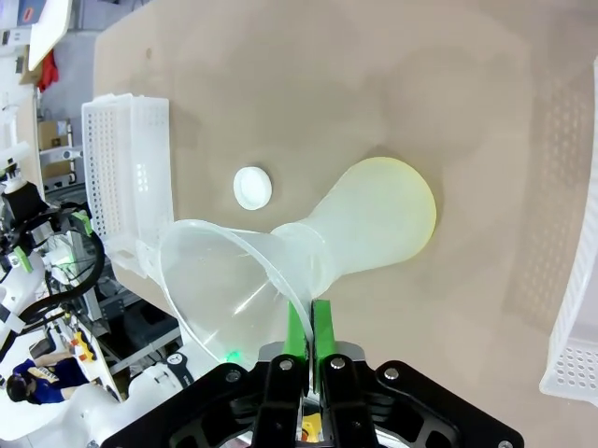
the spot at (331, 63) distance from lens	0.321 m.
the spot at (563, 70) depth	0.202 m.
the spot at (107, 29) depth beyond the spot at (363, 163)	0.226 m.
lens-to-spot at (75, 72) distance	2.456 m.
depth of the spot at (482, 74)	0.246 m.
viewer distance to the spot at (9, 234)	0.329 m.
